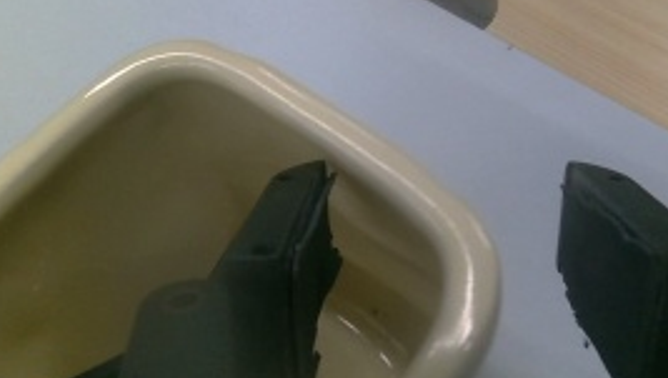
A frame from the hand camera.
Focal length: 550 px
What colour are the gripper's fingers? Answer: The gripper's fingers are black.
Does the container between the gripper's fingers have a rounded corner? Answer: Yes, it does.
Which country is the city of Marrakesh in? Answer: Marrakesh is in Morocco.
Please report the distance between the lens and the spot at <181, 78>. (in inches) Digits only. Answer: 4.0
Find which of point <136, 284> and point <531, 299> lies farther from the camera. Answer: point <531, 299>
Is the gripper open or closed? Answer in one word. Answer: Open
